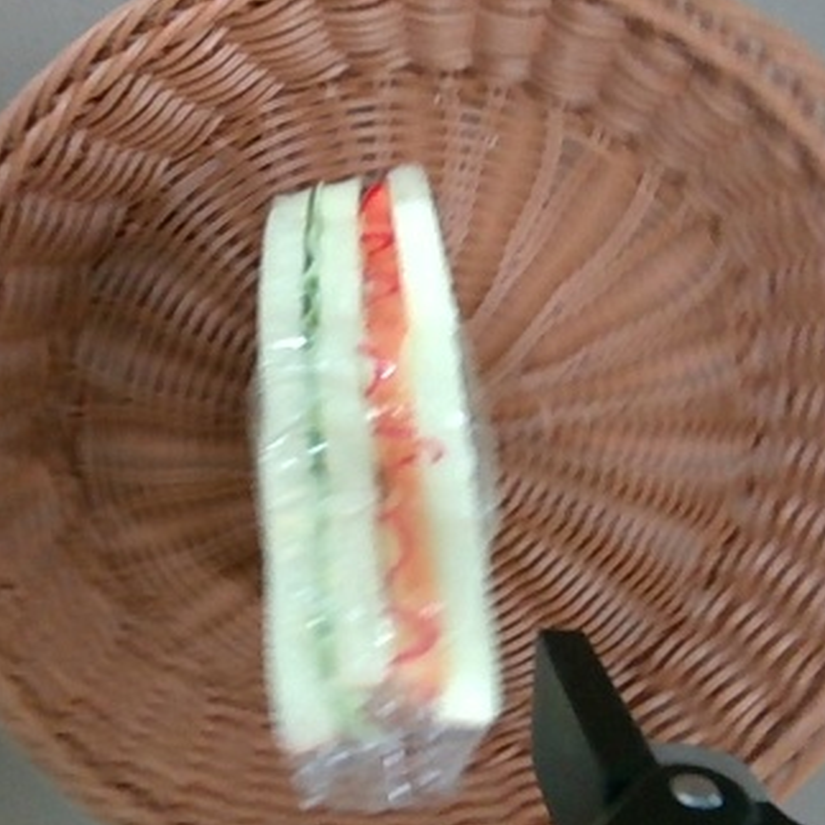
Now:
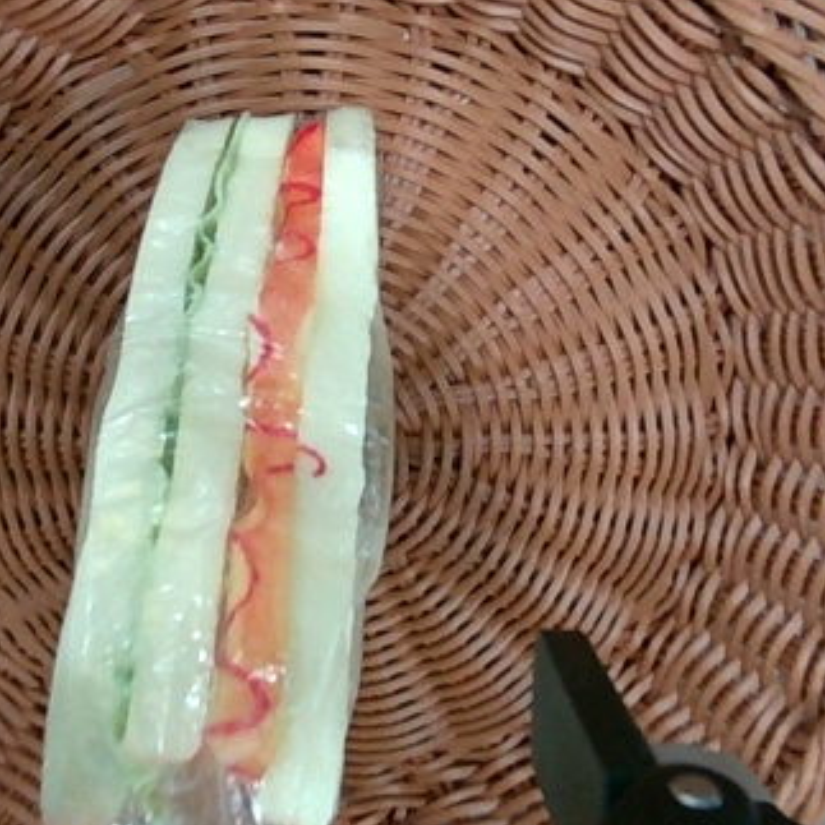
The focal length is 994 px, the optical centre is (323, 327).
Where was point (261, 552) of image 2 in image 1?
[408, 523]
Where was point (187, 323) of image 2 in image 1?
[312, 359]
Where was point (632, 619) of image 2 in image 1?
[705, 543]
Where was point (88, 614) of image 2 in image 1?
[286, 590]
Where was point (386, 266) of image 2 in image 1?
[454, 286]
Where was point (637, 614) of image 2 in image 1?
[709, 538]
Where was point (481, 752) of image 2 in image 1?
hidden
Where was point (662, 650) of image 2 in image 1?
[735, 564]
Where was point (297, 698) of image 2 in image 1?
[457, 624]
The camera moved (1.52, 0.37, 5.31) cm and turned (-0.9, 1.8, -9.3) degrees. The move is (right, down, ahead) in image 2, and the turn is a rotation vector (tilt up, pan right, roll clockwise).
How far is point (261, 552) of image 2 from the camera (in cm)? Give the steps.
In image 1: (408, 523)
Lens distortion: small
Corrected for the turn = (408, 523) rotated by (0.9, -1.8, 9.3) degrees = (345, 515)
Parallax in x = 345 − 261 = 84 px
Pixels from centre = 345 − 323 = 22 px
Depth = (focal length × move right − pixels from centre × move ahead) ÷ parallax = (994 × 1.52 − 22 × 5.31) ÷ 84 = (1510.88 − 116.82) ÷ 84 = 1394.06 ÷ 84 = 16.6 cm
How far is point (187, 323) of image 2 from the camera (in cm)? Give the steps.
In image 1: (312, 359)
Lens distortion: small
Corrected for the turn = (312, 359) rotated by (0.9, -1.8, 9.3) degrees = (277, 339)
Parallax in x = 277 − 187 = 90 px
Pixels from centre = 277 − 323 = -46 px
Depth = (focal length × move right − pixels from centre × move ahead) ÷ parallax = (994 × 1.52 − (-46) × 5.31) ÷ 90 = (1510.88 − (-244.26)) ÷ 90 = 1755.14 ÷ 90 = 19.5 cm
